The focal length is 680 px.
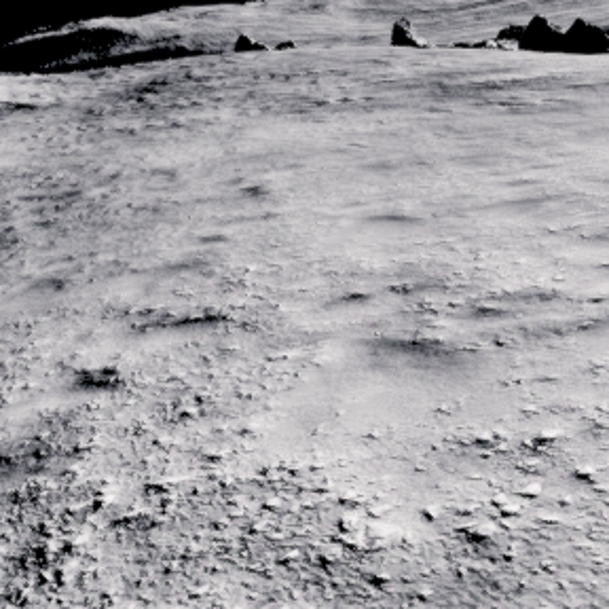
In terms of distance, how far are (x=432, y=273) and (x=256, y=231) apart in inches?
148

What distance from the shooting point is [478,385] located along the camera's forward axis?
136 inches

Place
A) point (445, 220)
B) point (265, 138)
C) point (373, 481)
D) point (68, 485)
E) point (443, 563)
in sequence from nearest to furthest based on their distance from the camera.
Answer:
point (443, 563)
point (373, 481)
point (68, 485)
point (445, 220)
point (265, 138)

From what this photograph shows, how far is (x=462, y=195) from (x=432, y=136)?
20.0 ft

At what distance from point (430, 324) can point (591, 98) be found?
1382 centimetres

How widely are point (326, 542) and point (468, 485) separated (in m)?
0.58

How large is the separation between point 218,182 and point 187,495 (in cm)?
1108

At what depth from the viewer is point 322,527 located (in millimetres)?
2593

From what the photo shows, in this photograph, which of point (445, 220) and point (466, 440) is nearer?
point (466, 440)

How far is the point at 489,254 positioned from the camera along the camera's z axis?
19.5 ft

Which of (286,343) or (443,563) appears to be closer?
(443,563)

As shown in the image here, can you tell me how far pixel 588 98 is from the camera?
15.9 metres

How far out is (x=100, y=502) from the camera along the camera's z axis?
341cm

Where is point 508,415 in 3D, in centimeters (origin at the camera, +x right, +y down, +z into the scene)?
(97, 52, 305)

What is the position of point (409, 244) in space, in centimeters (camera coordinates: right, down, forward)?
(112, -63, 689)

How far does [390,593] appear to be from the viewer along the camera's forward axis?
213 centimetres

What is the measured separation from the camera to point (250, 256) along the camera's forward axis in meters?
7.87

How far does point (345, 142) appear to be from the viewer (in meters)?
15.6

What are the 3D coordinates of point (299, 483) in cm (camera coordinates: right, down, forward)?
(0, 77, 298)

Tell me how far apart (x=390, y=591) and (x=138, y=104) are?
3674 cm

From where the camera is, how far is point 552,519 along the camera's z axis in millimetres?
2215

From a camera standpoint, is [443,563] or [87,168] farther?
[87,168]

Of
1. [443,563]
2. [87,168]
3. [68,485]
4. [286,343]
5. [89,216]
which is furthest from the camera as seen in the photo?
[87,168]
